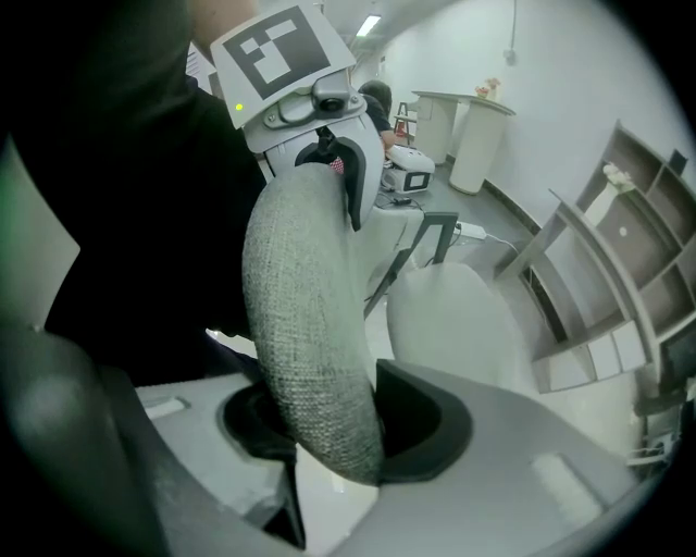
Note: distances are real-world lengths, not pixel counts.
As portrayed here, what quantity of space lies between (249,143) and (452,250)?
40.39 inches

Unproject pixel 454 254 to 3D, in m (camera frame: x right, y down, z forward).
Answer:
(0.630, -0.143, 0.880)

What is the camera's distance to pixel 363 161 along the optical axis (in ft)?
0.450

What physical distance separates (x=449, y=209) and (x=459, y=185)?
438 millimetres

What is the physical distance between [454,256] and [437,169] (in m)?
1.292

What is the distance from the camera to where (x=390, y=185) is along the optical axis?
3.756 feet

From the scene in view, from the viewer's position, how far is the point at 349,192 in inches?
6.43

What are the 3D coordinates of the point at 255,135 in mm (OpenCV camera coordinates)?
(-78, -119, 100)

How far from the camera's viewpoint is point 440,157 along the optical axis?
60.70 inches

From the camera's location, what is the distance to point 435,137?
136.4 centimetres

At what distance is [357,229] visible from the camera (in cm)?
17.9

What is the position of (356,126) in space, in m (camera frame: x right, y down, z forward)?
(0.006, -0.131, 0.113)

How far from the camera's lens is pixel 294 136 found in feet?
0.354

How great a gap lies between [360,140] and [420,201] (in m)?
1.174

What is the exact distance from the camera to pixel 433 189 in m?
1.207

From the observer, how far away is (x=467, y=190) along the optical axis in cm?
118.3
